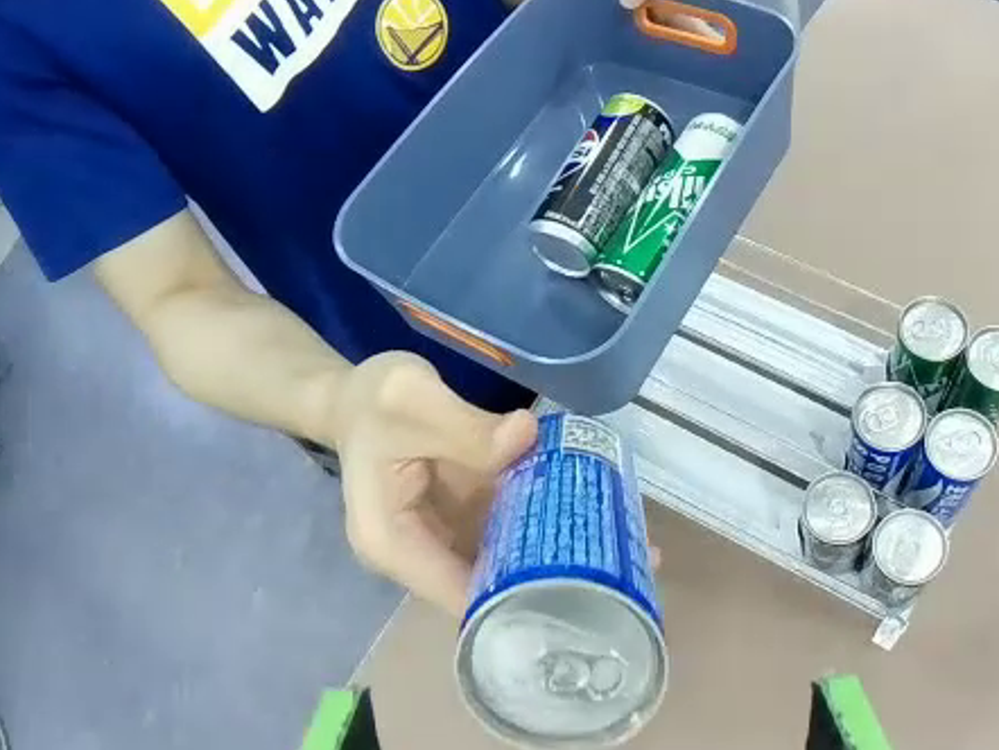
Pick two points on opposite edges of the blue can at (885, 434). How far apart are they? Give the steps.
True size ≈ 5.2 cm
Opposite edges: (850, 417), (917, 451)
Size in pixels = √((917 - 850)² + (451 - 417)²) = 75 px
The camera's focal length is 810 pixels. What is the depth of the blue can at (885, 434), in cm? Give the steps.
Depth = focal length × true size / size in pixels = 810 × 5.2 / 75 = 56.2 cm
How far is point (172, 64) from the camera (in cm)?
41.5
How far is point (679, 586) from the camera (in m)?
0.67
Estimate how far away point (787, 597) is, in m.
0.65
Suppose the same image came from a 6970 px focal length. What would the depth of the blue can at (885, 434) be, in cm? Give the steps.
Depth = focal length × true size / size in pixels = 6970 × 5.2 / 75 = 483.3 cm
